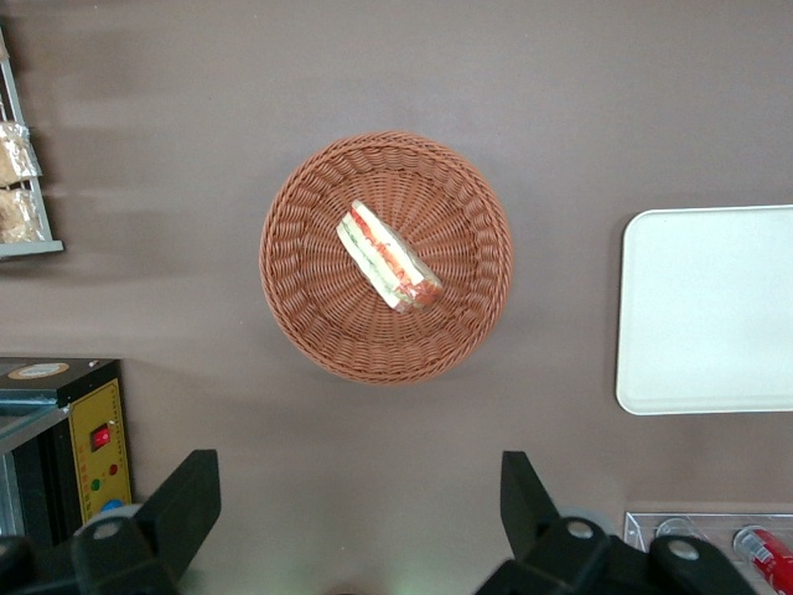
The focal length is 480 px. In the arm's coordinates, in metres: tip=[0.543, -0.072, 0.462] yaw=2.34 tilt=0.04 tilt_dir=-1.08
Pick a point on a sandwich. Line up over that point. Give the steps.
Sandwich: pixel (387, 258)
Going straight down, the gripper lands at: (399, 305)
Gap right in the picture ≈ -0.014 m
Gap up in the picture ≈ 0.047 m
Picture right, in the arm's axes = (cos(yaw), sin(yaw)) = (cos(2.34), sin(2.34)) = (-0.696, 0.718)
Picture up, in the arm's axes = (-sin(yaw), cos(yaw)) = (-0.718, -0.696)
Move = gap right × picture right + gap up × picture up = -0.014 × (-0.696, 0.718) + 0.047 × (-0.718, -0.696) = (-0.024, -0.043) m
New position = tip + move = (0.543, -0.072) + (-0.024, -0.043) = (0.519, -0.115) m
Distance to move = √((-0.024)² + (-0.043)²) = 0.049 m
Already lined up (within 0.02 m)? 0.049 ≥ 0.02, so no
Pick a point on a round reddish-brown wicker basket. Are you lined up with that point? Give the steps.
Round reddish-brown wicker basket: pixel (297, 310)
Going straight down, the gripper lands at: (399, 305)
Gap right in the picture ≈ -0.130 m
Gap up in the picture ≈ -0.021 m
Picture right, in the arm's axes = (cos(yaw), sin(yaw)) = (cos(2.34), sin(2.34)) = (-0.696, 0.718)
Picture up, in the arm's axes = (-sin(yaw), cos(yaw)) = (-0.718, -0.696)
Move = gap right × picture right + gap up × picture up = -0.130 × (-0.696, 0.718) + (-0.021) × (-0.718, -0.696) = (0.106, -0.079) m
New position = tip + move = (0.543, -0.072) + (0.106, -0.079) = (0.649, -0.151) m
Distance to move = √(0.106² + (-0.079)²) = 0.132 m
Lined up (within 0.02 m)? 0.132 ≥ 0.02, so no
